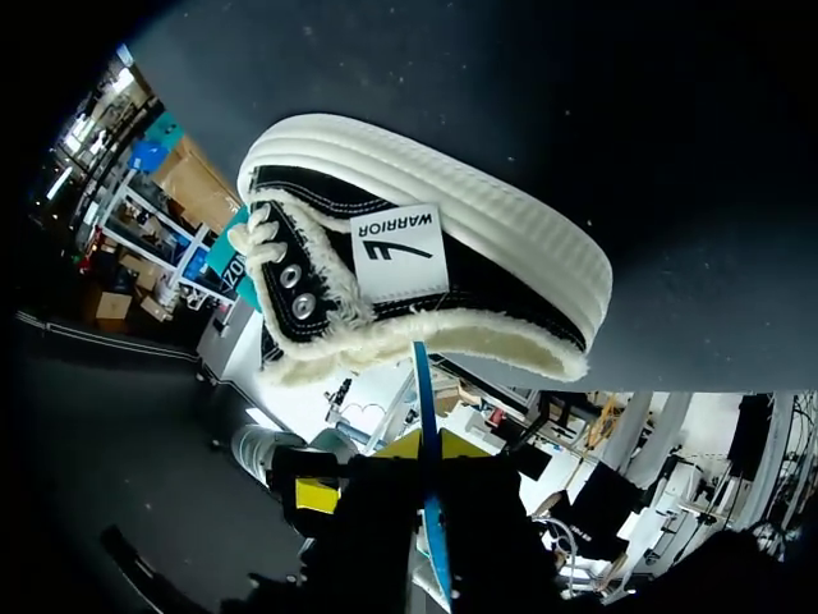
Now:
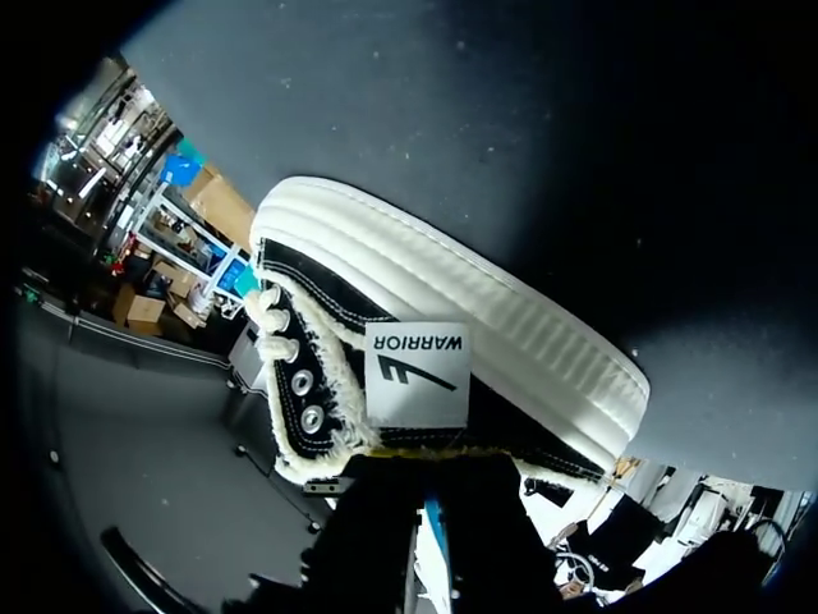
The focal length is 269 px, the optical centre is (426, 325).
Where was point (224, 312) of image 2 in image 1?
[190, 303]
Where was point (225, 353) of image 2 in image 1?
[193, 346]
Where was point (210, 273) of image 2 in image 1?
[175, 263]
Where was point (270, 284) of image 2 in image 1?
[260, 204]
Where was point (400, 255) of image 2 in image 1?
[387, 157]
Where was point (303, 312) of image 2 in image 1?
[294, 214]
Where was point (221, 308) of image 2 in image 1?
[187, 299]
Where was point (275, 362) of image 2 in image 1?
[263, 265]
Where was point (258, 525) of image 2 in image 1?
[240, 520]
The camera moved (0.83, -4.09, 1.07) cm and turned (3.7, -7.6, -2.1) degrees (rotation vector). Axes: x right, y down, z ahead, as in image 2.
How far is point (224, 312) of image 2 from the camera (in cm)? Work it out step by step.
Match in image 1: (190, 303)
Lens distortion: too large to triangulate
Depth by eye ≈ 268.1 cm
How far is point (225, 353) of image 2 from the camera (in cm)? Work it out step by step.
Match in image 1: (193, 346)
Lens distortion: too large to triangulate
Depth by eye ≈ 314.6 cm
